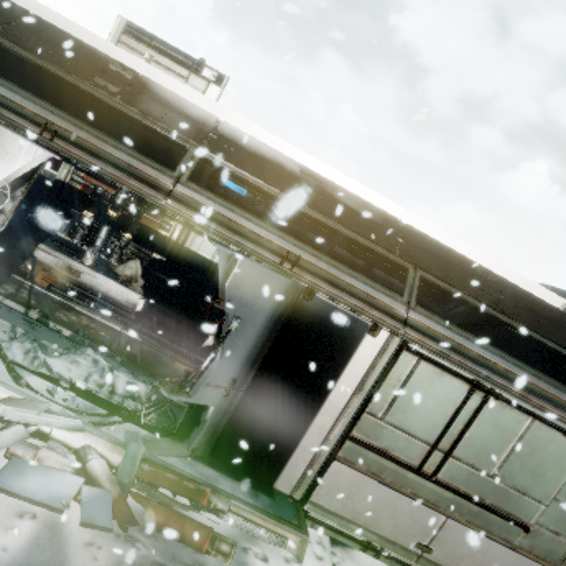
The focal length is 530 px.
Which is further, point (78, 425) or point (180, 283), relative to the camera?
point (180, 283)

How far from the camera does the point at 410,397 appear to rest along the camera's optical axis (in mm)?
7110

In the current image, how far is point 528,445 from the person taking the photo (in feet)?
24.3

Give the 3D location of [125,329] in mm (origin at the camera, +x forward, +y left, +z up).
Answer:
(11281, 3512, -1060)

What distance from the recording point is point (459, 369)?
7.19 metres

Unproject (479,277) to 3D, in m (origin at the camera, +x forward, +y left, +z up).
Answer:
(9.71, -3.36, 0.06)

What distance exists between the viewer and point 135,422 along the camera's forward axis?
6.85m

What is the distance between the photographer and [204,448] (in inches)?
272

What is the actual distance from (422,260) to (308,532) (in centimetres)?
476

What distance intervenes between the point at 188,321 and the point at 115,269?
8.64 feet

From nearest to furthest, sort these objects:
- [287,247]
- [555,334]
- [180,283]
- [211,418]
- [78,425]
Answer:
[78,425]
[211,418]
[287,247]
[555,334]
[180,283]

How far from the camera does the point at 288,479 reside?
23.9 ft

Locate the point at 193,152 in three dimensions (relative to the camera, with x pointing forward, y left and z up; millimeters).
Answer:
(7323, 1281, 1802)

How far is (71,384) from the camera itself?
6832 millimetres

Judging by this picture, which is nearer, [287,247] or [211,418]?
[211,418]

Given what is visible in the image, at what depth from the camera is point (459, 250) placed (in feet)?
33.2

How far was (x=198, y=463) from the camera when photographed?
6.77 metres

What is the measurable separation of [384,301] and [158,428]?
3557mm

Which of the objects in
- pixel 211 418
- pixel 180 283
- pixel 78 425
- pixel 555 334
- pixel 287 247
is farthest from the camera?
pixel 180 283

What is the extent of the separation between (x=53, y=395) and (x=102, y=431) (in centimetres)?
79

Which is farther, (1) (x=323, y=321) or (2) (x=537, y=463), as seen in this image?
(2) (x=537, y=463)

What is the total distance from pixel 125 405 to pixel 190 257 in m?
8.19

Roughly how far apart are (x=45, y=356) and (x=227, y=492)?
10.2 feet
